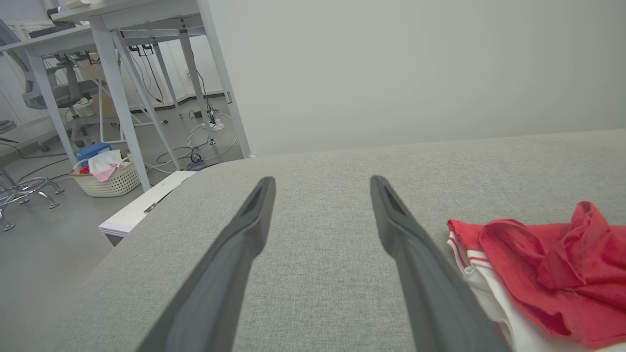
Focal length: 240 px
In this image, the depth of pixel (184, 83) is roughly 277.6 centimetres.
The camera sees pixel (370, 266) at a depth of 23.8 centimetres.
Comparing pixel (550, 234) and pixel (288, 41), the more distant object is pixel (288, 41).
Pixel (515, 181) appears at a camera distance of 31.3 centimetres.
Pixel (570, 45) lies at roughly 54.3 centimetres from the camera.
As the crow flies, pixel (570, 45) to pixel (370, 266) is 75.8 centimetres.
Measured from the camera, pixel (450, 138) is 69.8 centimetres away.
